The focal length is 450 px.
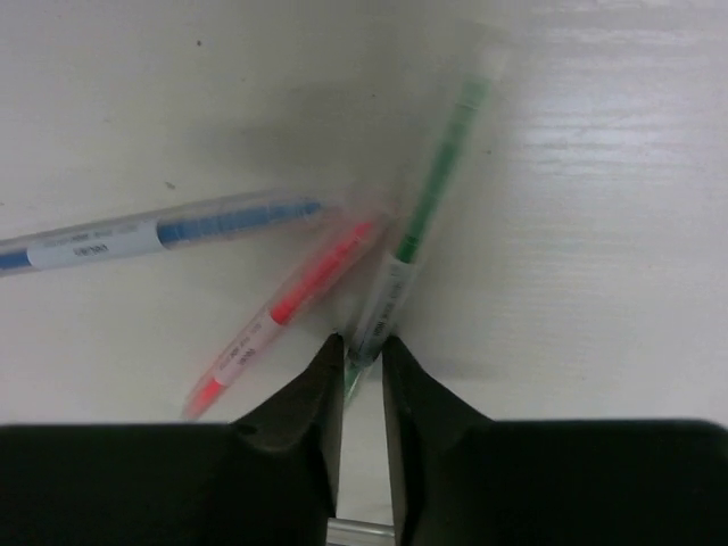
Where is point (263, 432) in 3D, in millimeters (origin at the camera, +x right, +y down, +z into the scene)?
(-17, 25, 72)

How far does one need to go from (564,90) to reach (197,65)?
0.238 feet

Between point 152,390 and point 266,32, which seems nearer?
point 266,32

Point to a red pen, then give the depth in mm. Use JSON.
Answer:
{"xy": [290, 302], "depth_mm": 136}

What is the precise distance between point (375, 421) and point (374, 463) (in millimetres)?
40

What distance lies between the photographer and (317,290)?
13.1cm

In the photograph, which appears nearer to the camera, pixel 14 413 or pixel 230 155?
pixel 230 155

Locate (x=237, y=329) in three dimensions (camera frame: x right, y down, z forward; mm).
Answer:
(-46, 17, 151)

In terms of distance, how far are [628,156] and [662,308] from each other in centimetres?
4.9

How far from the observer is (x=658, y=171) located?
0.092m

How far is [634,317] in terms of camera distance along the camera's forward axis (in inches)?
4.77

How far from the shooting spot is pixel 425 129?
9.3cm

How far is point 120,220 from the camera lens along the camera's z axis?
124 millimetres

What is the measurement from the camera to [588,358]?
13.6 cm

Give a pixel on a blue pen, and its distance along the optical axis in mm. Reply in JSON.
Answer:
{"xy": [171, 231], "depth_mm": 122}

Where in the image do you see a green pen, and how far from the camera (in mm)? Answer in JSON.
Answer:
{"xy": [427, 193], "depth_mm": 103}

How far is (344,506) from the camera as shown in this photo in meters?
0.254

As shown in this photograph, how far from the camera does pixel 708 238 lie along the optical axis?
0.101 meters

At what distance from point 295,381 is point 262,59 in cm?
6.8

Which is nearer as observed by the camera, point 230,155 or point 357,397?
point 230,155
